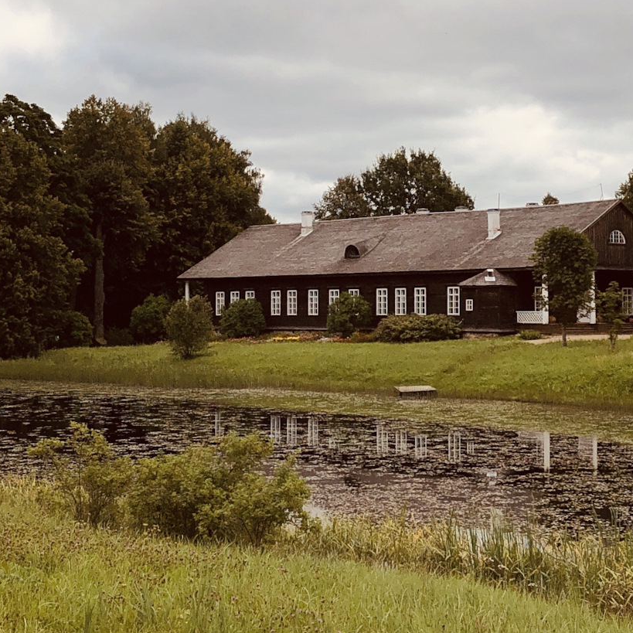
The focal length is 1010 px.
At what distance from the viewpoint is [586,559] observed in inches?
409

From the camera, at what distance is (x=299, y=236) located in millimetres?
54646

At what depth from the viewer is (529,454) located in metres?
20.1

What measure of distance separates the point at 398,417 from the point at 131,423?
22.9 feet

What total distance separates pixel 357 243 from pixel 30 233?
1568 centimetres

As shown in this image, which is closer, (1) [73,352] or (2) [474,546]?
(2) [474,546]

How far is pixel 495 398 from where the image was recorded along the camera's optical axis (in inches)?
1175

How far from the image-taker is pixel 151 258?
2402 inches

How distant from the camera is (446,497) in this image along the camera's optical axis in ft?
51.6

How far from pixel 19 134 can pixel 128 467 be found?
39.7 meters

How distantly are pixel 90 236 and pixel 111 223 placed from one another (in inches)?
109

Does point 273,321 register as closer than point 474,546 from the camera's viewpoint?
No

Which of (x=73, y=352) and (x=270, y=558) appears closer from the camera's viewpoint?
(x=270, y=558)

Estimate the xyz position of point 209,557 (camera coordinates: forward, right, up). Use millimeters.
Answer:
(8879, -905, -2060)

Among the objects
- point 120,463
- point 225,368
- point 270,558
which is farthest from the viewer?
point 225,368

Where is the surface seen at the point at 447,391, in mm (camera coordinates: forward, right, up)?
(31565, 4126, -2325)

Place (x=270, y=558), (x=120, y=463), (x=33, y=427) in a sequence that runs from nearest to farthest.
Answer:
(x=270, y=558), (x=120, y=463), (x=33, y=427)

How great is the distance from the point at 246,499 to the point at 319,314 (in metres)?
39.5

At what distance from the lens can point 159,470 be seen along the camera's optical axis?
38.5 ft

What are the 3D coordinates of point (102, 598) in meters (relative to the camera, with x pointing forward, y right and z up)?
(6.53, -1.33, -1.76)

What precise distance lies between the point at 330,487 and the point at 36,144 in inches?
1551

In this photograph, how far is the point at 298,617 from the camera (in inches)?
246

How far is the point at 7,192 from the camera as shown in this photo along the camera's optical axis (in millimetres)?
46921
